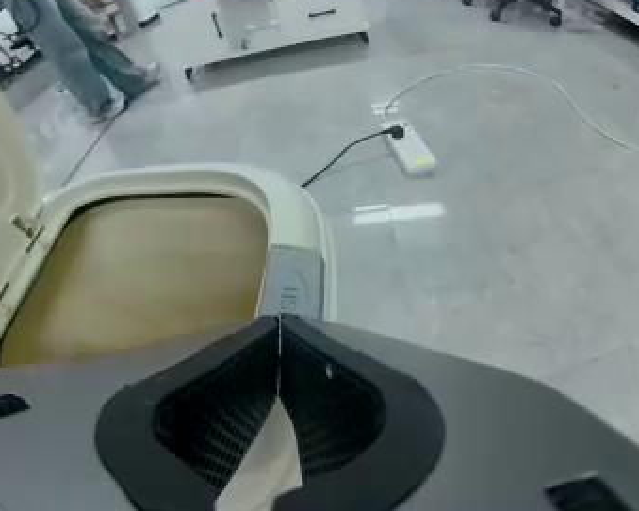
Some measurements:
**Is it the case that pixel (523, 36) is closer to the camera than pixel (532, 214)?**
No

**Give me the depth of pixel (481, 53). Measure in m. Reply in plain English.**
The camera sees pixel (481, 53) at a depth of 0.962 metres.

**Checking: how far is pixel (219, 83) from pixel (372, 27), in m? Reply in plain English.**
From pixel (219, 83) to pixel (372, 27) it is 0.904 metres.

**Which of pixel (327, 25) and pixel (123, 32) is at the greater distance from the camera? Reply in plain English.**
Of pixel (327, 25) and pixel (123, 32), the more distant from the viewpoint is pixel (123, 32).

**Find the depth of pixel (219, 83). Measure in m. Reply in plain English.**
By my estimate, pixel (219, 83) is 1.120 metres from the camera.

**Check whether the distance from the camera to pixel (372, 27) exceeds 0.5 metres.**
Yes

